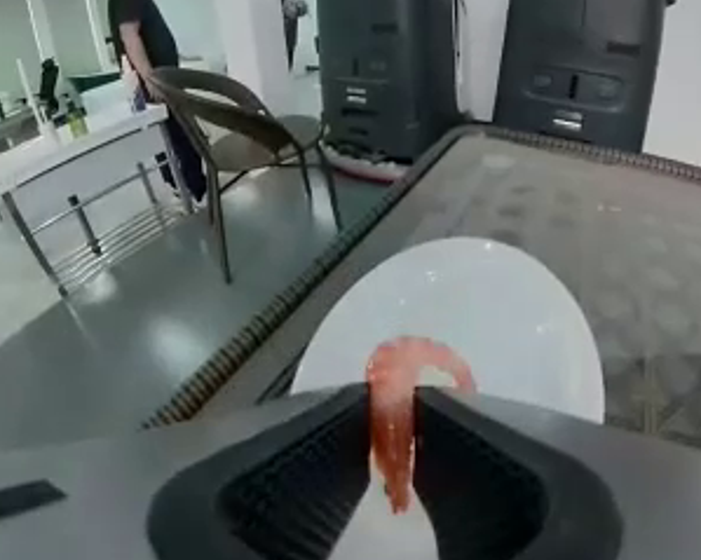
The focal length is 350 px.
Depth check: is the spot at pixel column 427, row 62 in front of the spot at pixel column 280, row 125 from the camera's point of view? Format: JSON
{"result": false}

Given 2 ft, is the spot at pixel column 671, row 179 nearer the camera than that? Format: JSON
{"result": true}

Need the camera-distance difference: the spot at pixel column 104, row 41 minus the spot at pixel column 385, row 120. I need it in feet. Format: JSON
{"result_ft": 7.5}

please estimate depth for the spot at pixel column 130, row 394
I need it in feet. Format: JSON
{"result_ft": 3.1}

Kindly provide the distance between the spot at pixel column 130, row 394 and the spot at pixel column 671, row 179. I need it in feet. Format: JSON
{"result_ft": 4.1}

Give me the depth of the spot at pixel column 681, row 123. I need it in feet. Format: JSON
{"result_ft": 4.0}

